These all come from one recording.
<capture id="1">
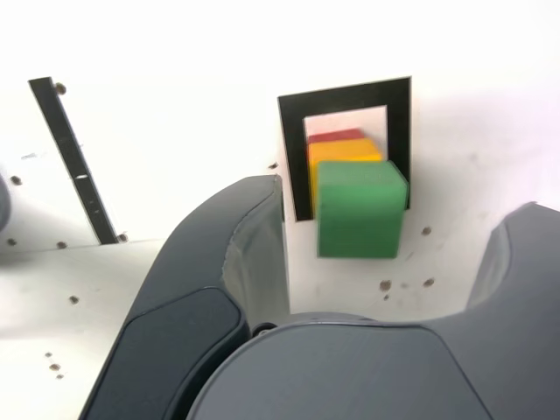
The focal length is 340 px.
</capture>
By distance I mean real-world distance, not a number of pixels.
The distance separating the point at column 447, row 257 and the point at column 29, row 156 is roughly 376 mm.
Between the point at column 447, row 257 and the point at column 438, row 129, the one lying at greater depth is the point at column 447, row 257.
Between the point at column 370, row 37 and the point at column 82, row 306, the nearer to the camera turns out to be the point at column 370, row 37.
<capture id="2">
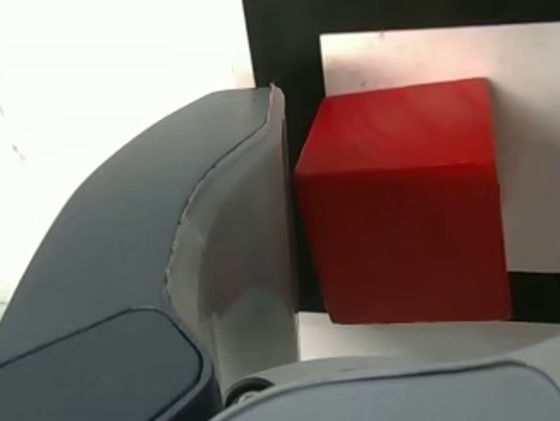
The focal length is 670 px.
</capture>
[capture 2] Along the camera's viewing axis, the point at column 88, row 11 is 169 mm out.
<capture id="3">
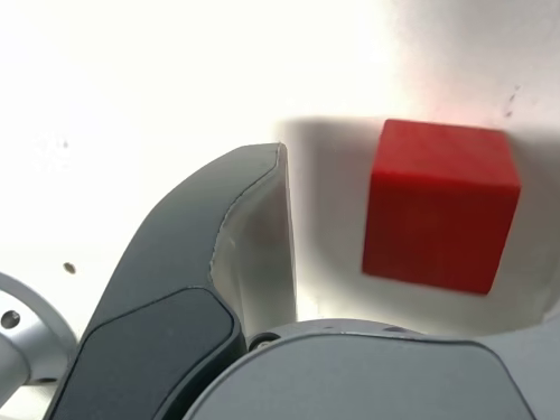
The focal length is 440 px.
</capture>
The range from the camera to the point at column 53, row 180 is 224 mm.
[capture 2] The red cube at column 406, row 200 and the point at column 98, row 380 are 74 mm apart.
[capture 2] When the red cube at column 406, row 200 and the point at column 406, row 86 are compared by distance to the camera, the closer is the red cube at column 406, row 200.
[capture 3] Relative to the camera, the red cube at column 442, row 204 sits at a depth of 122 mm.
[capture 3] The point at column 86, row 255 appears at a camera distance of 249 mm.
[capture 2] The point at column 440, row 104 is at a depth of 148 mm.
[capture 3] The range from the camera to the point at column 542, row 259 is 167 mm.
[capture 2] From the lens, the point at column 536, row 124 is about 161 mm away.
